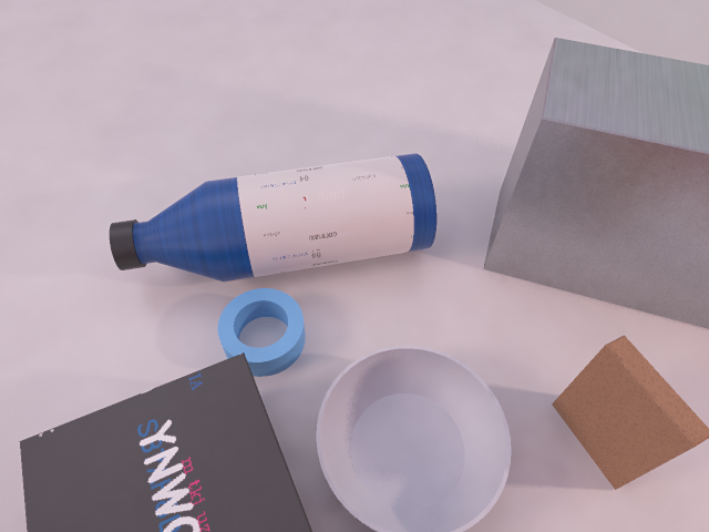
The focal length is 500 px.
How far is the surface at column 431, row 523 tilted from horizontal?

50 degrees

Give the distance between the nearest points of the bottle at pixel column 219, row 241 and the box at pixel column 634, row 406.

4.6 in

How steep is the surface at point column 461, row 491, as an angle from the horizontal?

41 degrees

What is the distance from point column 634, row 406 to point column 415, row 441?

4.3 in

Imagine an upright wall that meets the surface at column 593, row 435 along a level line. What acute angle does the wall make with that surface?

0 degrees

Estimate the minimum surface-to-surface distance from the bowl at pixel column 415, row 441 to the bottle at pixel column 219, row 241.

2.6 in

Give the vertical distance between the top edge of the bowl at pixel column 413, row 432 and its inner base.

1.0 in

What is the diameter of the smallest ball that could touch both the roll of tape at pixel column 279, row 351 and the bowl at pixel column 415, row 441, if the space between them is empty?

1.4 in

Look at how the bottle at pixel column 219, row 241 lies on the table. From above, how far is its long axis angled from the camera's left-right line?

13 degrees

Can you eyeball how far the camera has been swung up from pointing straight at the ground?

37 degrees

